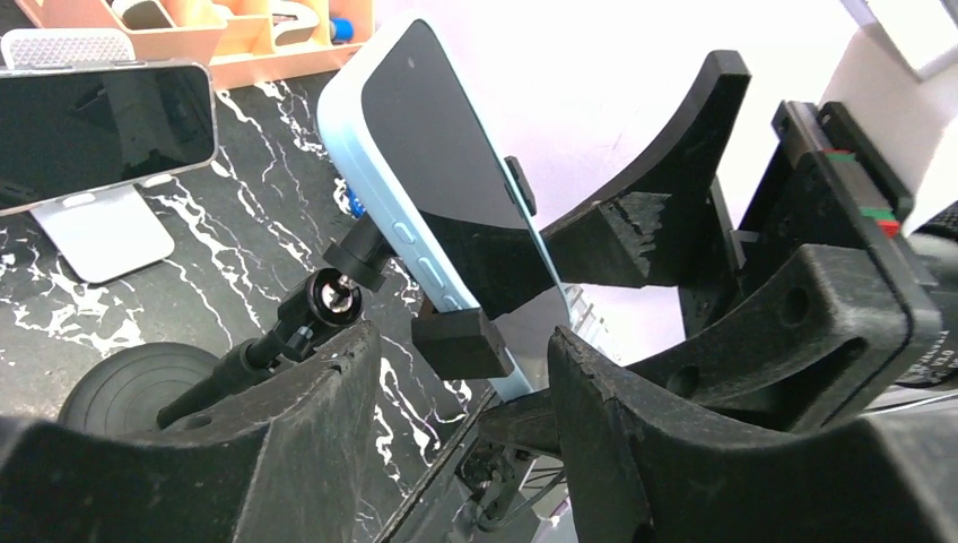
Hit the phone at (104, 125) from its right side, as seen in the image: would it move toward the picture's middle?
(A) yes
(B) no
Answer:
B
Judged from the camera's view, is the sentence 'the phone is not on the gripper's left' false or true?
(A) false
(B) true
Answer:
A
